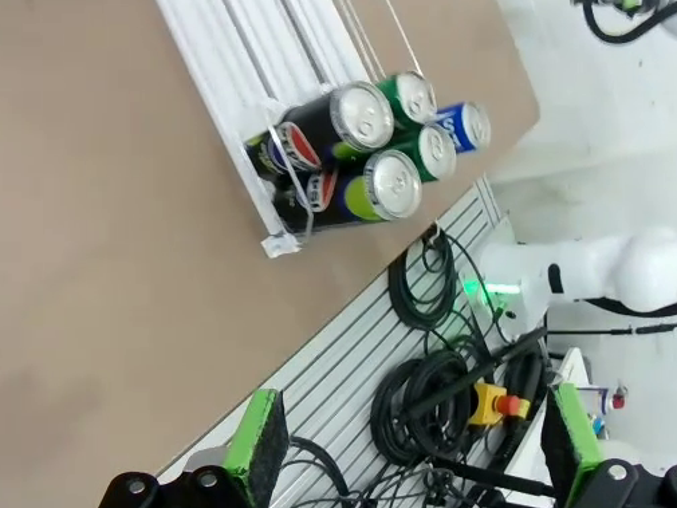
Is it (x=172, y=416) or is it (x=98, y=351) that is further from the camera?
(x=172, y=416)

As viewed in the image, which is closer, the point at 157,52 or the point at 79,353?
the point at 79,353

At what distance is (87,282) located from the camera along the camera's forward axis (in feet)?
1.147

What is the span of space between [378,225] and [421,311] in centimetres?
30.4

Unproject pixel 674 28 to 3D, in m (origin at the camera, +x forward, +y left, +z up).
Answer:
(0.615, -0.569, 0.379)

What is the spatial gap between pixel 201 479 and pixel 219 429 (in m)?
0.510

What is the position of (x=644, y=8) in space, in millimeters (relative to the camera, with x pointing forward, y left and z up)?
(586, -481, 385)

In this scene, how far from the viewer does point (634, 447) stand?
2324 millimetres

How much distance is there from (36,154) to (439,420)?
72.6cm

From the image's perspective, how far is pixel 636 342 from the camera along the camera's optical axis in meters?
2.051

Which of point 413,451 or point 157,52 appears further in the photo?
point 413,451

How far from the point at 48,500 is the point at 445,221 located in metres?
0.772

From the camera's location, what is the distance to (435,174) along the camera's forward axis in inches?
16.19

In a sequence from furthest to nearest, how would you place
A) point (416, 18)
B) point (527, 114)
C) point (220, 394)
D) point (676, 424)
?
point (676, 424) > point (527, 114) > point (416, 18) > point (220, 394)

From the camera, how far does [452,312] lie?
891 millimetres

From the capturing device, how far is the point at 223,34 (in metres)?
0.433

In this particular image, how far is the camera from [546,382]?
1057 mm

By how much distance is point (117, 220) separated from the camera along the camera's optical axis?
1.208ft

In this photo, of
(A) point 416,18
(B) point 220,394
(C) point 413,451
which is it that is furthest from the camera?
(C) point 413,451

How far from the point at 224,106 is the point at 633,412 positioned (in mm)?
2691

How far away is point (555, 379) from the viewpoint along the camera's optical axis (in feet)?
3.464

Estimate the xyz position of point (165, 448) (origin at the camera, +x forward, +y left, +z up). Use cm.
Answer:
(37.9, 14.9, -16.8)

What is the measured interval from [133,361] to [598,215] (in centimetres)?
197.6
